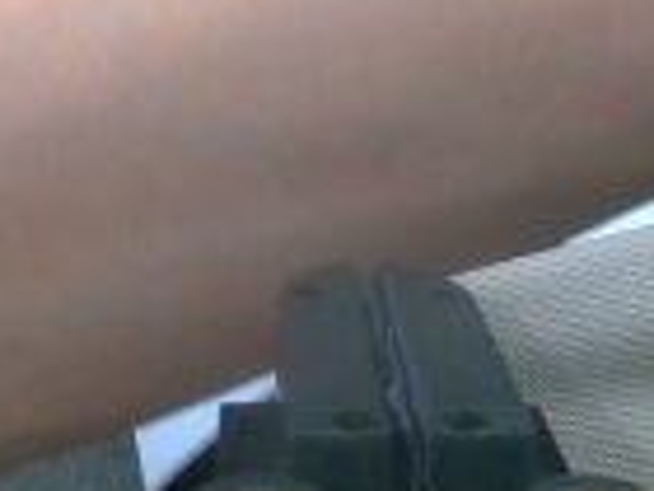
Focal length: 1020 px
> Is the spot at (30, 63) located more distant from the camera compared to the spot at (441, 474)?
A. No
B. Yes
B
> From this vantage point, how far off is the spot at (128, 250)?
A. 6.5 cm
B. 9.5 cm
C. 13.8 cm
C
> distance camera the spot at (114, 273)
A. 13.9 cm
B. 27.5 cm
A
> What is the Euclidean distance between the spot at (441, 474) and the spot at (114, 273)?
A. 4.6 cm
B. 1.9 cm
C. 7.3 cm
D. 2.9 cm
C
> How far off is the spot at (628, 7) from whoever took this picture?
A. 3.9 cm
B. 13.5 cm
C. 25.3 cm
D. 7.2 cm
B
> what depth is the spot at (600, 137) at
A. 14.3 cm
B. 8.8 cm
A
